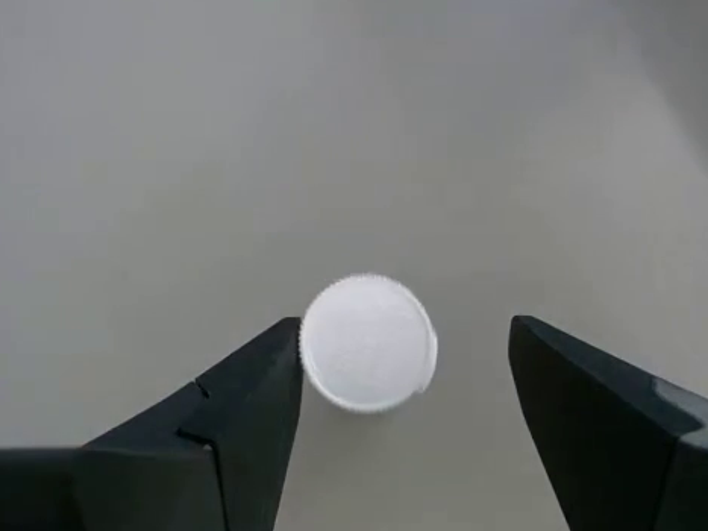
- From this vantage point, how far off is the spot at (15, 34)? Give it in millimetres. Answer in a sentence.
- The range from the camera to the spot at (15, 34) is 213mm.
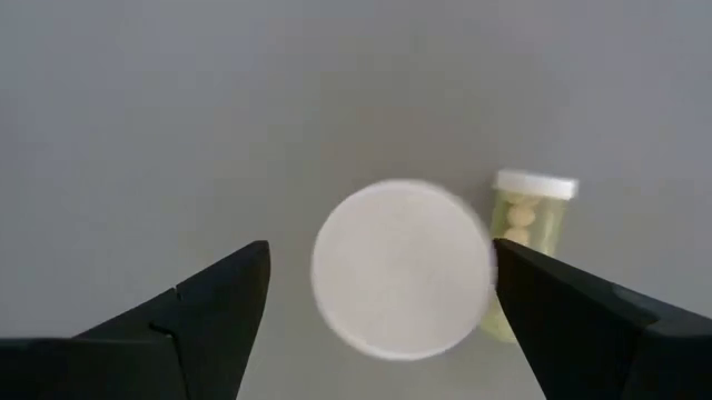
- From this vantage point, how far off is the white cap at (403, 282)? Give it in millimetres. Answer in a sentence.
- The range from the camera to the white cap at (403, 282) is 85mm.
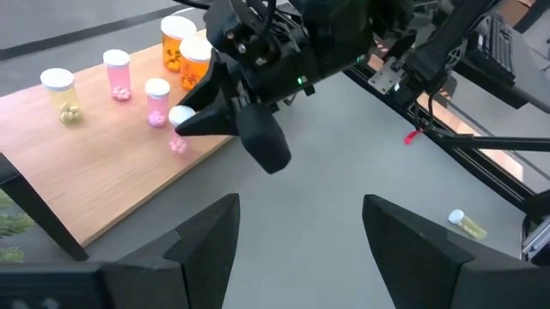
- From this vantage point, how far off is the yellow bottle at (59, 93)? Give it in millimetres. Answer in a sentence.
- The range from the camera to the yellow bottle at (59, 93) is 279mm.
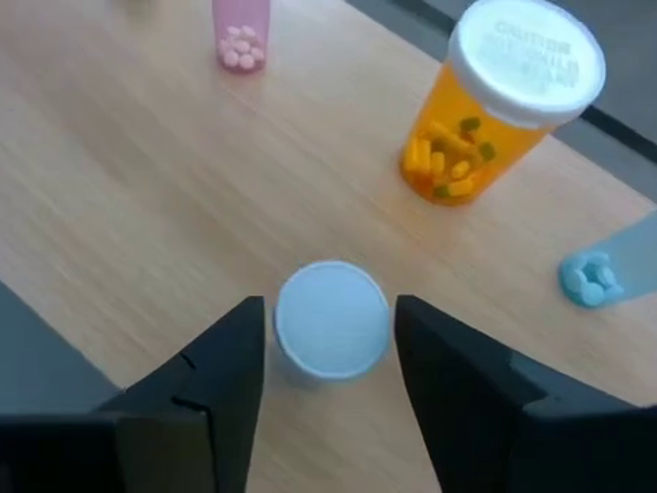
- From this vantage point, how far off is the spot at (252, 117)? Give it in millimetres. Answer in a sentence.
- The range from the camera to the spot at (252, 117) is 187mm.
